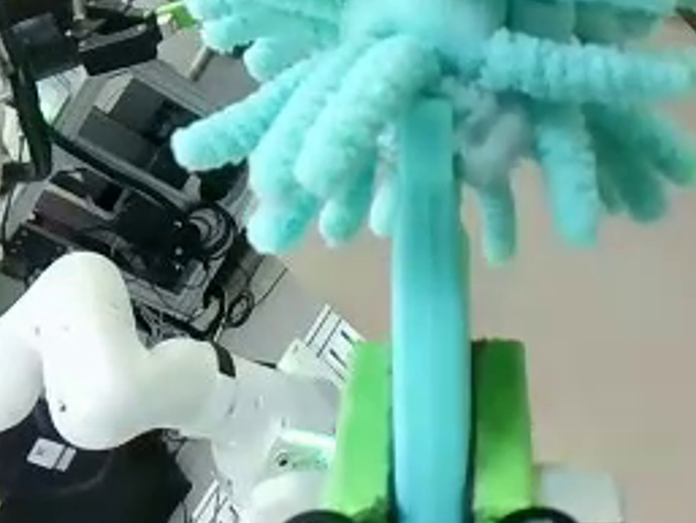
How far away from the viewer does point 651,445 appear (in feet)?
2.55

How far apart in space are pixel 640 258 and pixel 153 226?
7.167ft

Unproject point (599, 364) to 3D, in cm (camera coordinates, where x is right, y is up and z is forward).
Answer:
(22.0, -9.4, 84.5)

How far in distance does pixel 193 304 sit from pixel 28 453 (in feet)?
2.19

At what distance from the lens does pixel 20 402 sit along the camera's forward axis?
1062mm

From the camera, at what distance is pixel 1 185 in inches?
33.17

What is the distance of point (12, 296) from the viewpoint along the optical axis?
8.938 ft

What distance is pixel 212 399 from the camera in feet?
3.75

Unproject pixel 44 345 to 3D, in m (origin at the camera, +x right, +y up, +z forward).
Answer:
(-0.334, -0.097, 1.049)

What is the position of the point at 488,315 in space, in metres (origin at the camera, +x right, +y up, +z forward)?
(0.139, -0.055, 0.965)

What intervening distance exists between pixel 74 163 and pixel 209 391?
161.3cm

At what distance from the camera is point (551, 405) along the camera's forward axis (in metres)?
0.87

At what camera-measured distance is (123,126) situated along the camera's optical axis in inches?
122.12

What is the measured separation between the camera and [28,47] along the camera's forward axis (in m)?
0.76

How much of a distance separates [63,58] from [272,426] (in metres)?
0.58

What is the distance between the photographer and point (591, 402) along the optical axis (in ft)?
2.75
